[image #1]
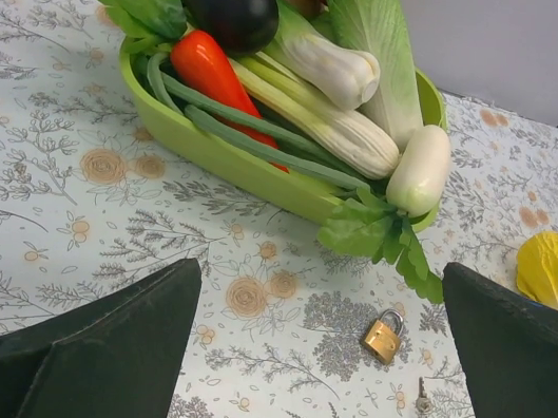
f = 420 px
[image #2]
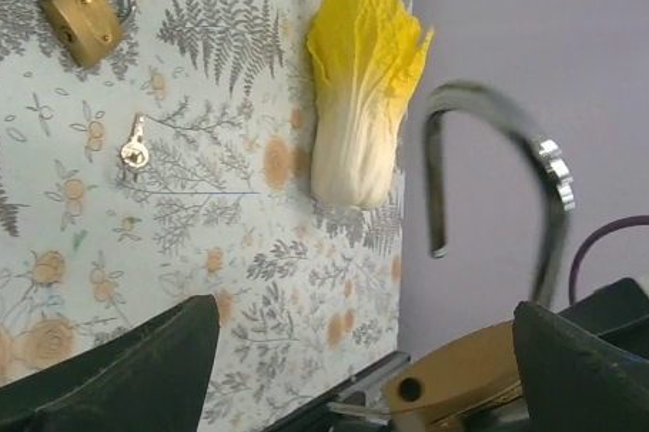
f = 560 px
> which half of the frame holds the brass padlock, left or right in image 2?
left
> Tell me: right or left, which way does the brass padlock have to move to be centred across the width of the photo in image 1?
left
